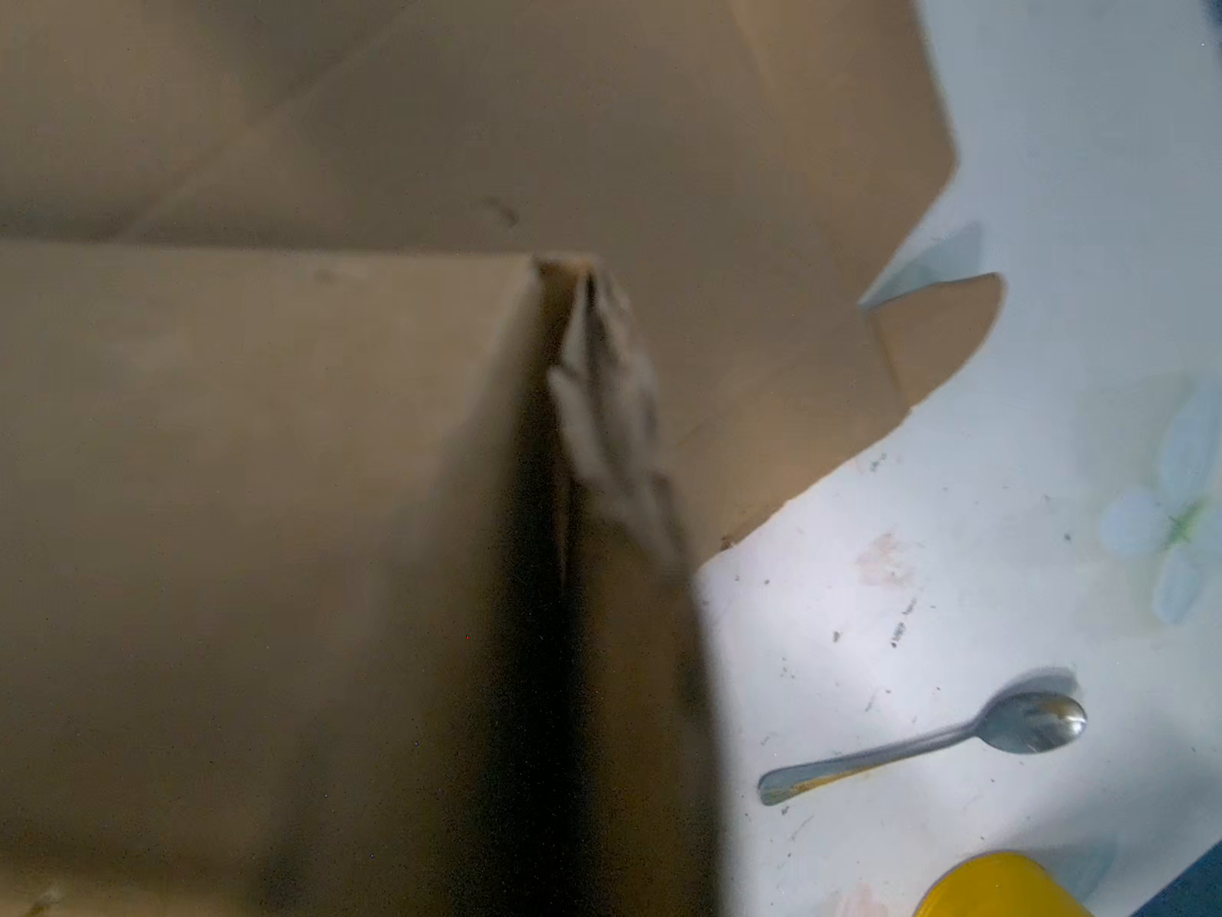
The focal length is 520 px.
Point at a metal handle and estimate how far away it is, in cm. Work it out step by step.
Position in the image: (785, 781)
Edge pixels: (758, 792), (974, 721)
Apparent size = √((974 − 758)² + (792 − 721)²) = 227 px
Physical size ≈ 11.9 cm
Distance = focal length × physical size ÷ apparent size = 520 × 11.9 ÷ 227 = 27.3 cm
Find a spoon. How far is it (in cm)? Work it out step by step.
Position in the image: (1024, 720)
Edge pixels: (767, 772), (1084, 711)
Apparent size = √((1084 − 767)² + (772 − 711)²) = 323 px
Physical size ≈ 16.1 cm
Distance = focal length × physical size ÷ apparent size = 520 × 16.1 ÷ 323 = 25.9 cm
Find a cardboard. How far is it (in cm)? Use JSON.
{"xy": [724, 144], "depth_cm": 18.3}
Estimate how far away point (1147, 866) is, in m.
0.31
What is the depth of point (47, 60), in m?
0.15
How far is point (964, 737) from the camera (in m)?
0.26
